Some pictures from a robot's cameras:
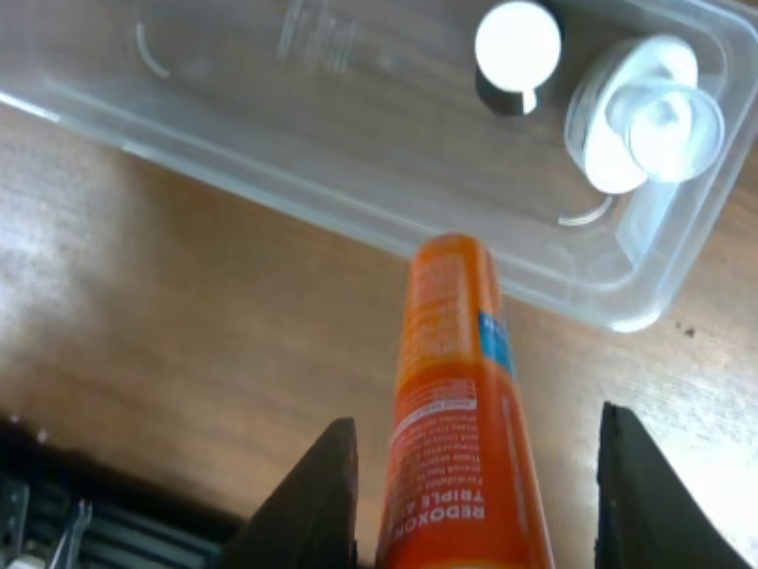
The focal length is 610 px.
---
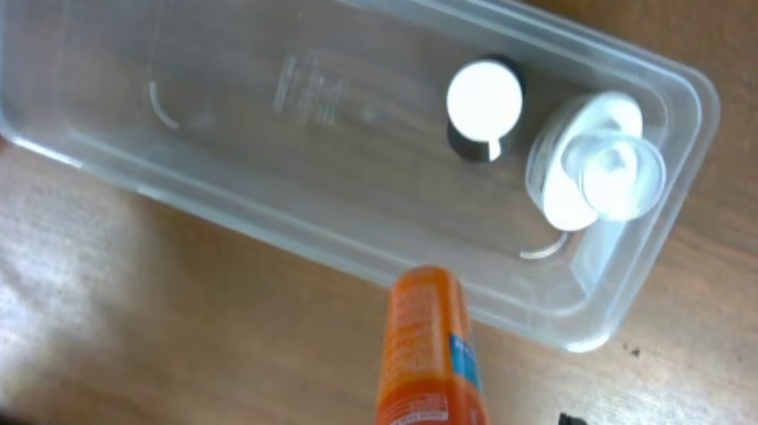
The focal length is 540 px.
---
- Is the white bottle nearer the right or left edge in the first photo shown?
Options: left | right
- right
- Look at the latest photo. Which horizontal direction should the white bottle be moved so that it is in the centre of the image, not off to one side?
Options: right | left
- left
